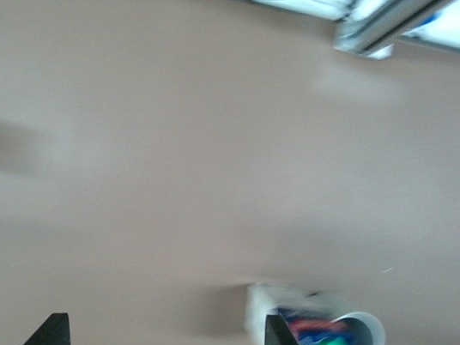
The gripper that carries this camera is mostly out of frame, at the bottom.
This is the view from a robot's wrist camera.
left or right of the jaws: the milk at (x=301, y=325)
right
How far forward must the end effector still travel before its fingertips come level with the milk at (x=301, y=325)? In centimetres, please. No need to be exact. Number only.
27
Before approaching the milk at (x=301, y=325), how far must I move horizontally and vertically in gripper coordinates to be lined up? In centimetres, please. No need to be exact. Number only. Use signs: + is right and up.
16, -12
